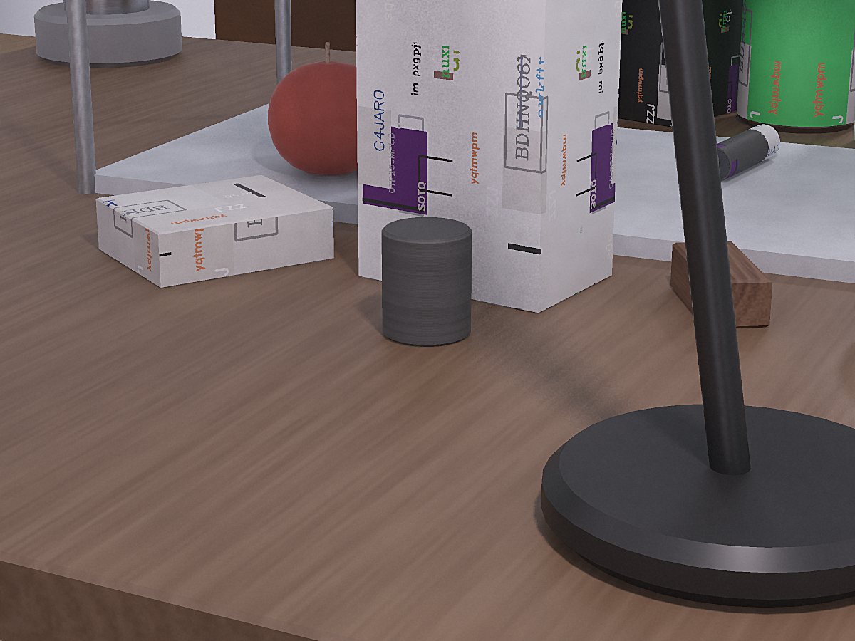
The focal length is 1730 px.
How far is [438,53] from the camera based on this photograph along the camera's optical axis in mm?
703

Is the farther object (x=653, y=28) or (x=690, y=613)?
(x=653, y=28)

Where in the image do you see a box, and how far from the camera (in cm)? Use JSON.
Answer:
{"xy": [214, 230], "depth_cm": 74.6}

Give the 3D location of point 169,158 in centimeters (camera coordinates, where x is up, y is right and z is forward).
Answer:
(8.7, -13.8, 92.8)

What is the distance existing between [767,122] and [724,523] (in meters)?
0.596

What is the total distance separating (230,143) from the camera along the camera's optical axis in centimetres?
96.3

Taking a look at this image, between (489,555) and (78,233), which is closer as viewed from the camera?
(489,555)

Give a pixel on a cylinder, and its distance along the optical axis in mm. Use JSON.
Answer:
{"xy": [426, 281], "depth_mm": 662}

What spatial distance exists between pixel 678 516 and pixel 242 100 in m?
0.699

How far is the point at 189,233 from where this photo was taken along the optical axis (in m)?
0.740

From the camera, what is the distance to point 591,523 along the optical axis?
486 mm

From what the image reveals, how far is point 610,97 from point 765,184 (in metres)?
0.178

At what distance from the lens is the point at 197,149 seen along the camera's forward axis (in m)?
0.947

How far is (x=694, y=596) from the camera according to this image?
47.0 centimetres

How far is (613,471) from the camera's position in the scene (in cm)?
51.3

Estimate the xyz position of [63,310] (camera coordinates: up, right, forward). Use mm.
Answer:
(4, -150, 714)

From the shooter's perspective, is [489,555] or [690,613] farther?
[489,555]

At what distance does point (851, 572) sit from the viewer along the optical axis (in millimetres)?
467

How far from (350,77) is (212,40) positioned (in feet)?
1.652
